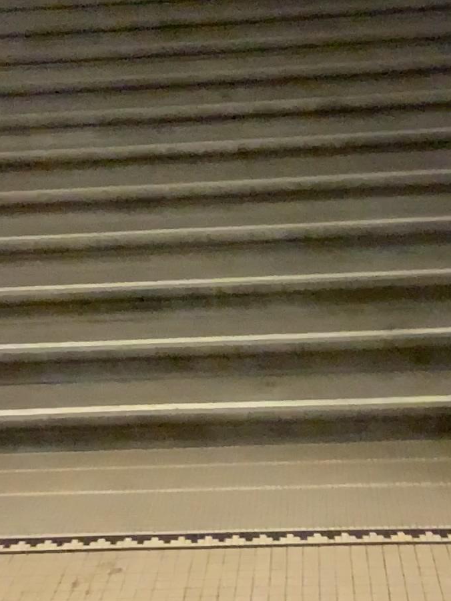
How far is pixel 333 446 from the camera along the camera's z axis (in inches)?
149

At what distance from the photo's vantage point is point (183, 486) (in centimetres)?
351

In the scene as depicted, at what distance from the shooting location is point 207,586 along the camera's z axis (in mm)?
2875

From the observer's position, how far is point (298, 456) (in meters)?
3.71
